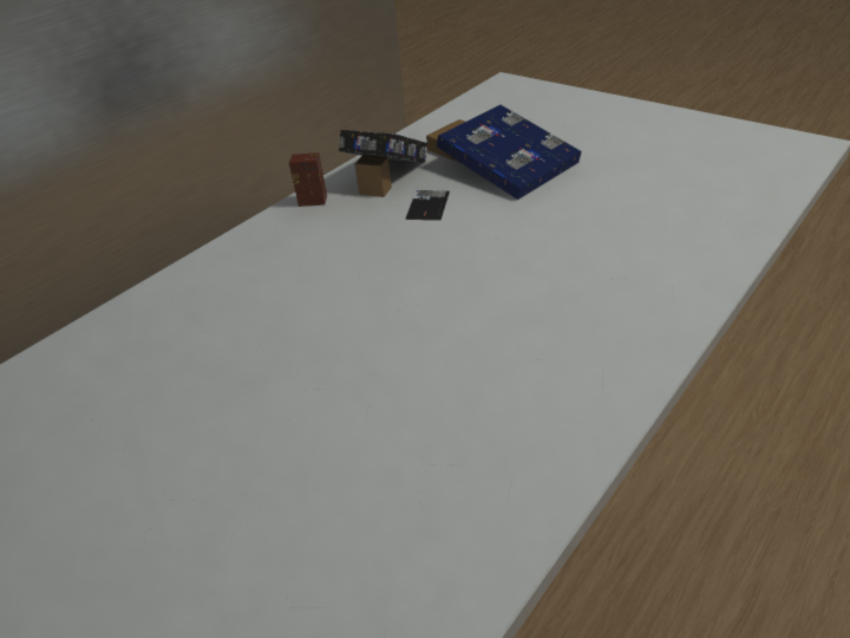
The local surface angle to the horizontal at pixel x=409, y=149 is 90 degrees.
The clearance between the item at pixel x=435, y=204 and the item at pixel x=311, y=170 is 0.14 m.
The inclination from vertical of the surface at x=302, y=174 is 0 degrees.
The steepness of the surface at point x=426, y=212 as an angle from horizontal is 0 degrees.
